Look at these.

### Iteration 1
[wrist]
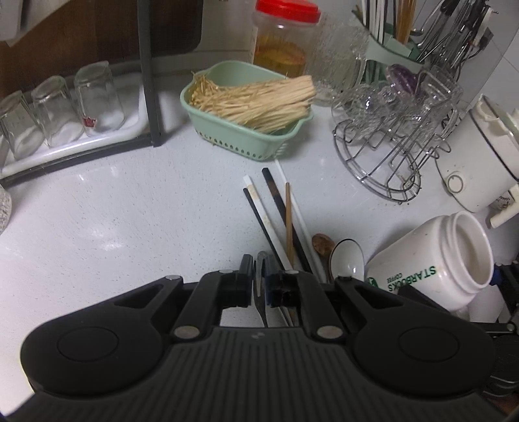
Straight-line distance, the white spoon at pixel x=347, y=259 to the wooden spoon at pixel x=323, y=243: three centimetres.
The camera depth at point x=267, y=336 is six centimetres.
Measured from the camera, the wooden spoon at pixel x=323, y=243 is twenty-five centimetres away.
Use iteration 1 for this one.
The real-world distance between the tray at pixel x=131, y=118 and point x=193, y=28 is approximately fourteen centimetres.

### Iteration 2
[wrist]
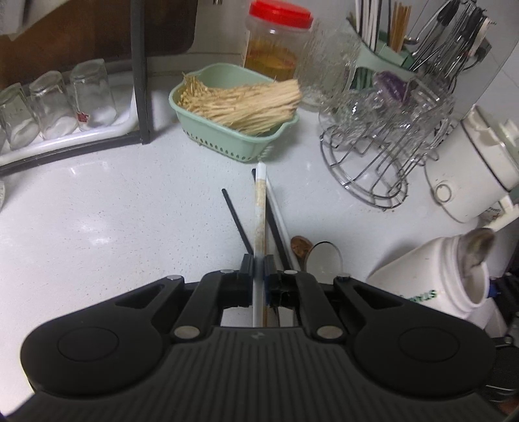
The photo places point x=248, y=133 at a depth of twenty-seven centimetres.
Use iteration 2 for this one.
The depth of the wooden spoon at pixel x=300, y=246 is twenty-five centimetres.
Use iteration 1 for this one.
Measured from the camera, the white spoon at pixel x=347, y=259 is twenty-three centimetres away.
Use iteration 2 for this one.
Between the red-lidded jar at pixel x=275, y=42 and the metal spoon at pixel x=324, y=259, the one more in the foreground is the metal spoon.
